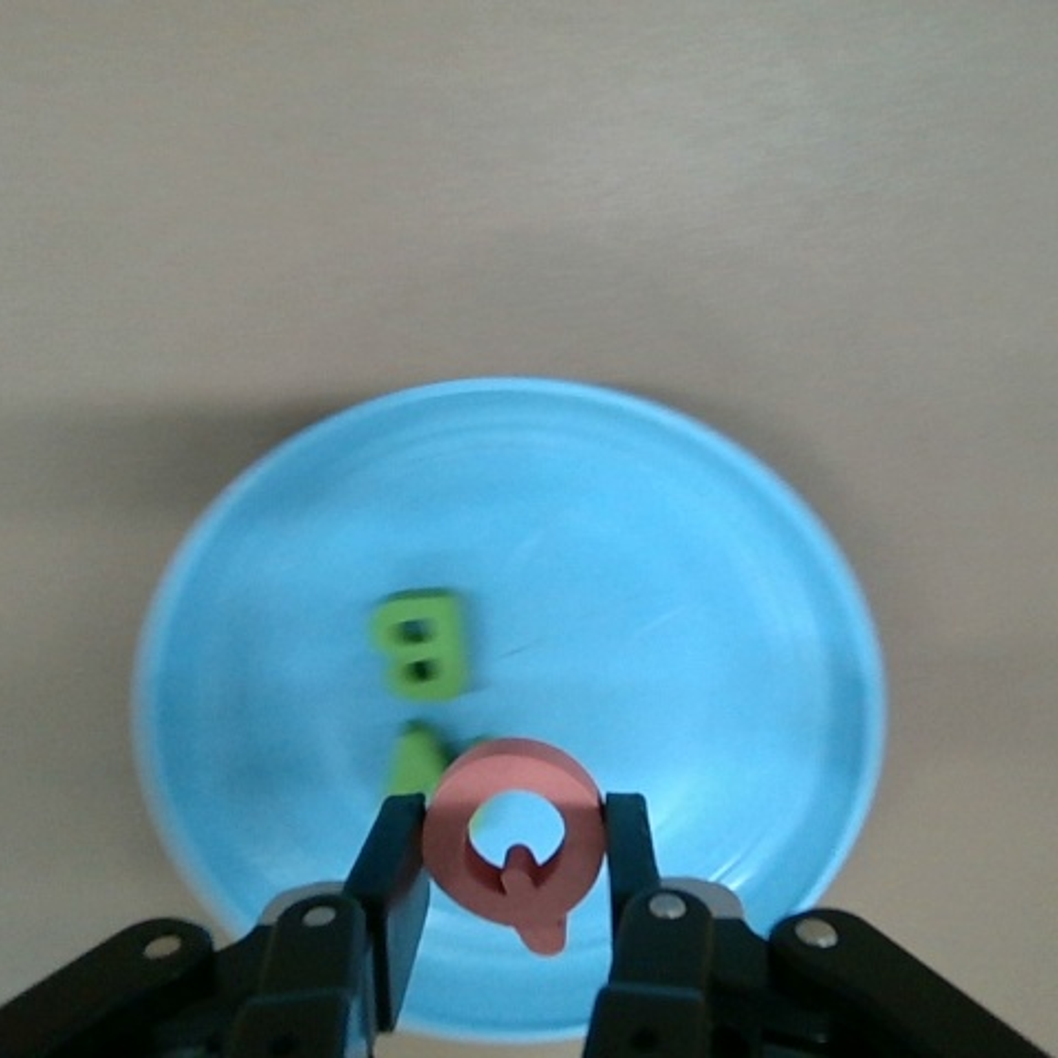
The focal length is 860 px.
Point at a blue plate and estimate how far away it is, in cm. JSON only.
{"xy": [668, 627], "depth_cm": 24.3}
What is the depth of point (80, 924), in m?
0.27
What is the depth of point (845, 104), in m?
0.21
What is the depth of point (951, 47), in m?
0.21
